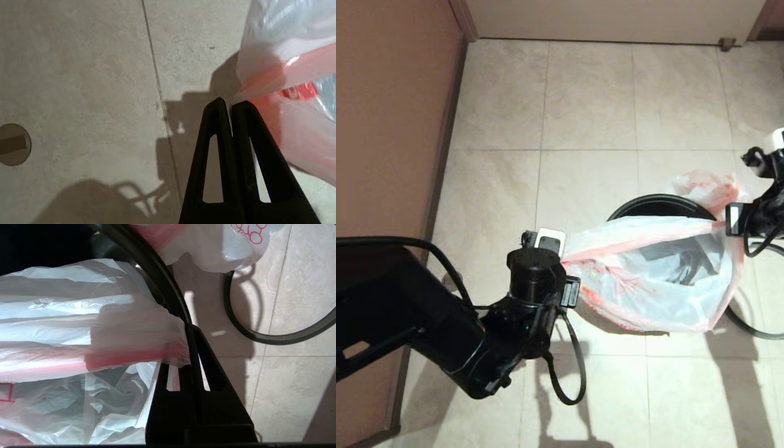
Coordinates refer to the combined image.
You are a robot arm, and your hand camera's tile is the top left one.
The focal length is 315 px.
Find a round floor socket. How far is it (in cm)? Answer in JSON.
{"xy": [11, 144], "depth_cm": 43.1}
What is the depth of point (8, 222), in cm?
44.0
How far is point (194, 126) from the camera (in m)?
0.40
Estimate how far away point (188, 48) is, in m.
0.40
